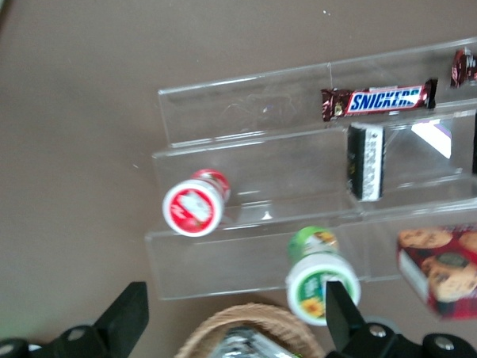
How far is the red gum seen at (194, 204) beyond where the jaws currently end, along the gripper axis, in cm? 14.1cm
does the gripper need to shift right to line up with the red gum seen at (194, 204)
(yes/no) no
